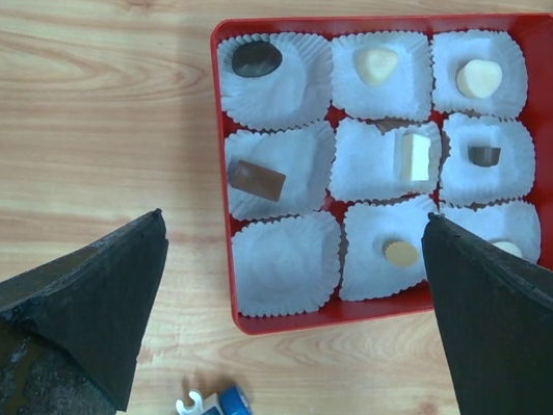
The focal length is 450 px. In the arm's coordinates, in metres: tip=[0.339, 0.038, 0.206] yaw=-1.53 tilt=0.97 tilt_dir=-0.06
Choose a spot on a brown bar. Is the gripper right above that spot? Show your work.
Brown bar: pixel (255, 180)
Spot straight below the gripper: (259, 211)
Offset right in the picture ≈ -0.004 m
Offset up in the picture ≈ 0.022 m
Picture right, in the arm's axes = (cos(yaw), sin(yaw)) = (cos(-1.53), sin(-1.53)) = (0.041, -0.999)
Picture up, in the arm's axes = (-sin(yaw), cos(yaw)) = (0.999, 0.041)
Move = offset right × picture right + offset up × picture up = -0.004 × (0.041, -0.999) + 0.022 × (0.999, 0.041) = (0.022, 0.005) m
New position = tip + move = (0.339, 0.038) + (0.022, 0.005) = (0.361, 0.043) m
Distance to move = √(0.022² + 0.005²) = 0.023 m
Lined up (within 0.02 m)? 0.023 ≥ 0.02, so no
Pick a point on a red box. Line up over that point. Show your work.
Red box: pixel (533, 29)
Spot straight below the gripper: (259, 211)
Offset right in the picture ≈ 0.205 m
Offset up in the picture ≈ 0.140 m
Picture right, in the arm's axes = (cos(yaw), sin(yaw)) = (cos(-1.53), sin(-1.53)) = (0.041, -0.999)
Picture up, in the arm's axes = (-sin(yaw), cos(yaw)) = (0.999, 0.041)
Move = offset right × picture right + offset up × picture up = 0.205 × (0.041, -0.999) + 0.140 × (0.999, 0.041) = (0.148, -0.199) m
New position = tip + move = (0.339, 0.038) + (0.148, -0.199) = (0.487, -0.161) m
Distance to move = √(0.148² + (-0.199)²) = 0.248 m
Already lined up (within 0.02 m)? 0.248 ≥ 0.02, so no
